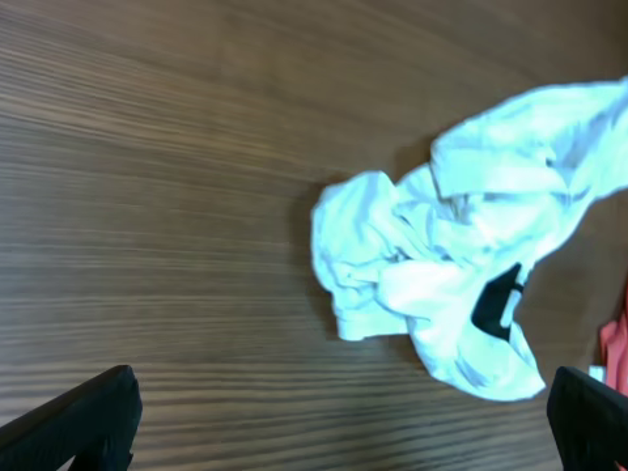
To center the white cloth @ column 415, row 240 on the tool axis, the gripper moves 4.6 cm right and 5.5 cm down.
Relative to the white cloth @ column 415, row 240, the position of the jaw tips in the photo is lower.
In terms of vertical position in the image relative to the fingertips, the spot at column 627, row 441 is further down.
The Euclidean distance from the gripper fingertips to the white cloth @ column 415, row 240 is 19.7 cm.
